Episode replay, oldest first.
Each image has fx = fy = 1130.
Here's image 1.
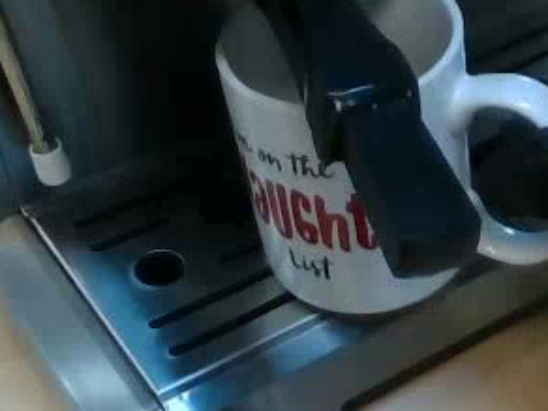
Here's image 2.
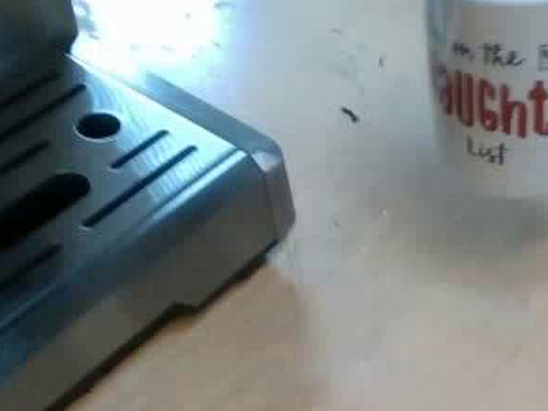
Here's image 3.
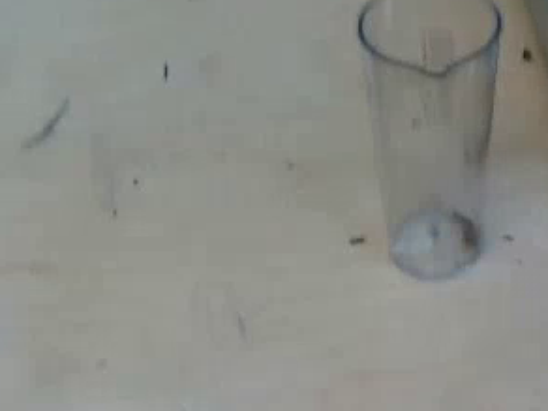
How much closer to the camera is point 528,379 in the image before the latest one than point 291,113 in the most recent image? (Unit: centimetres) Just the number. 9
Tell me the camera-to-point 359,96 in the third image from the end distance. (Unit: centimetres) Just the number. 28
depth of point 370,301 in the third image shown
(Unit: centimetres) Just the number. 47
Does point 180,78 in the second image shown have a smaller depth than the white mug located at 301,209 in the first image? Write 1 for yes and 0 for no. 0
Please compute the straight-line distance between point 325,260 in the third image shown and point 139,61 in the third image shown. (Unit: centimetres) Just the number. 18
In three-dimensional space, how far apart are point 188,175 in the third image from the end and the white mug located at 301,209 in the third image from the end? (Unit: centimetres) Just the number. 11
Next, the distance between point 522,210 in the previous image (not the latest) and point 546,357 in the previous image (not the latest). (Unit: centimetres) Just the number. 10
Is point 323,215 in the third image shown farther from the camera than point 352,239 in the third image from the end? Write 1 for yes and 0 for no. 1
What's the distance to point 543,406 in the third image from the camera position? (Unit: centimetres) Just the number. 42
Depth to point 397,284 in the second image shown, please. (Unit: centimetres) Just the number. 52
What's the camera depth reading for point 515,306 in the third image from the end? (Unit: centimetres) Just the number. 46
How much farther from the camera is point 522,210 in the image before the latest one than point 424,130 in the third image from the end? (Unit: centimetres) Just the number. 29
